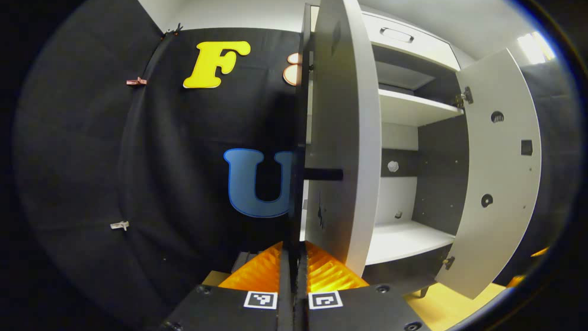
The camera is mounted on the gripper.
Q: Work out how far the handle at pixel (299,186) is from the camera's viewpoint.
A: I'd estimate 103 mm.
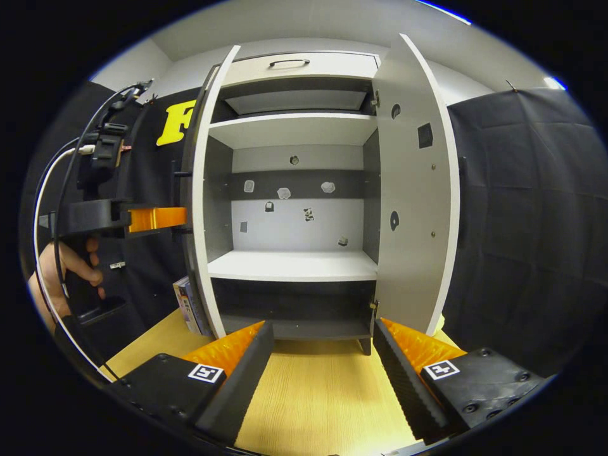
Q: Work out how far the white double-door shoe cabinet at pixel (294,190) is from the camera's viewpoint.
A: I'd estimate 707 mm.
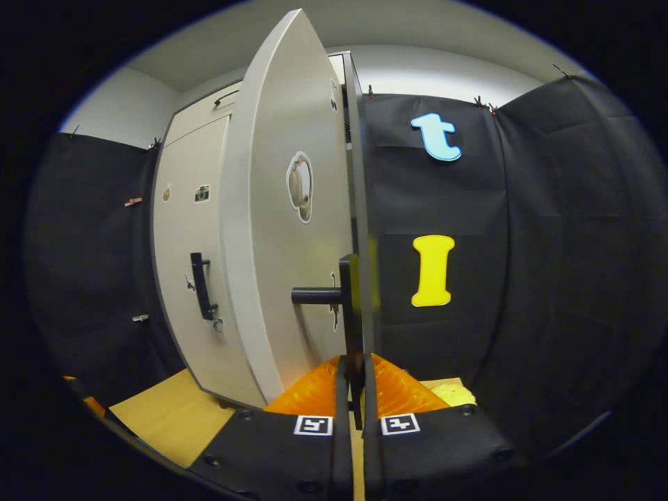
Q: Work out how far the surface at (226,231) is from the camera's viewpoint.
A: I'd estimate 86 mm.
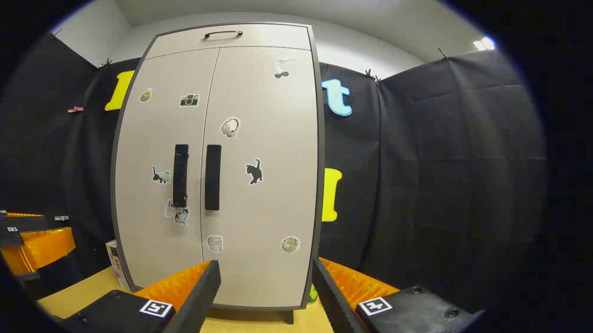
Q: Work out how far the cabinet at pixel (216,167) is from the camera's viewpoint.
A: I'd estimate 346 mm.
